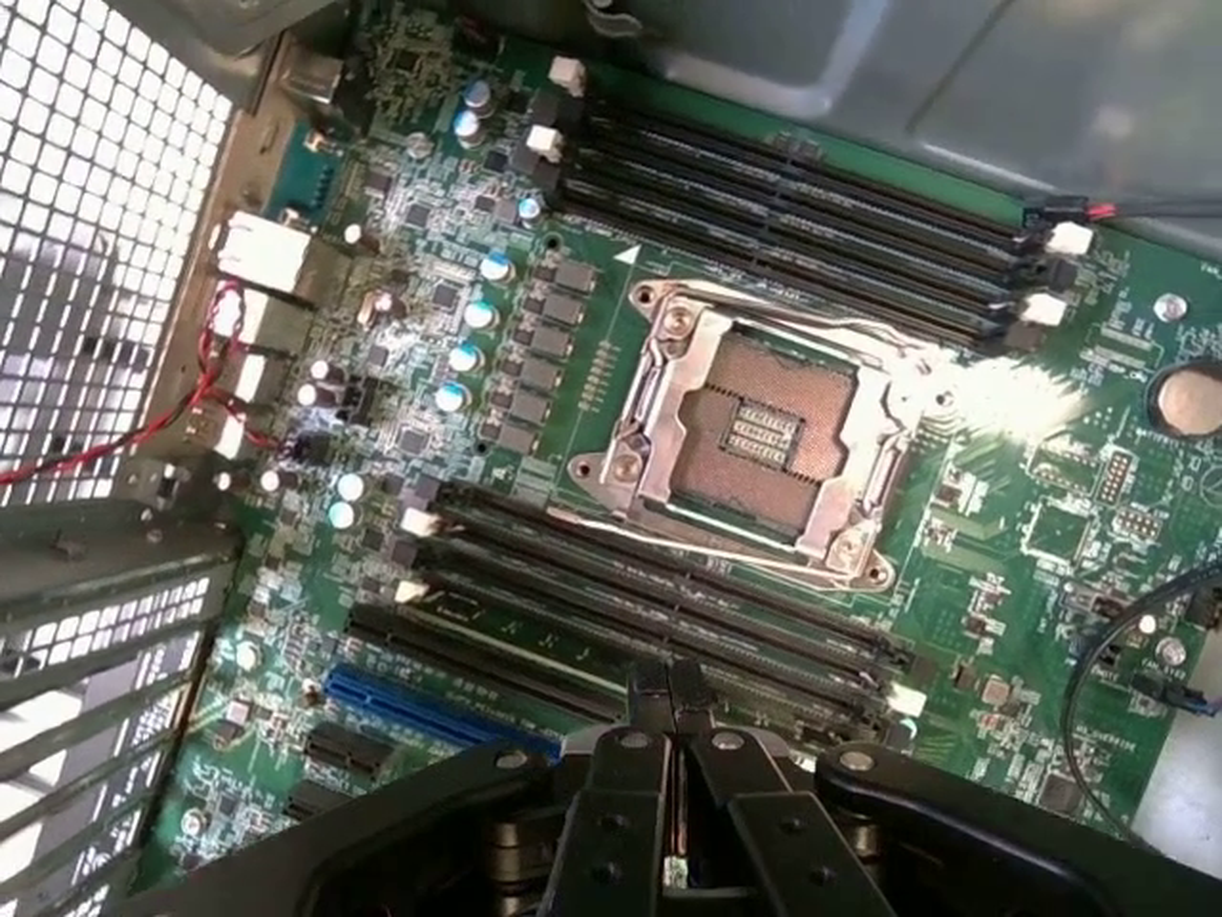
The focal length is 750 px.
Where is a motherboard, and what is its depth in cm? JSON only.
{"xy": [646, 371], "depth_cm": 22.5}
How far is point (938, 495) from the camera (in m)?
0.221
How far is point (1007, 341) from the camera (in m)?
0.203
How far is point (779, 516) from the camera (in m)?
0.224
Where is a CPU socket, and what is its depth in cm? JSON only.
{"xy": [770, 415], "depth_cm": 22.4}
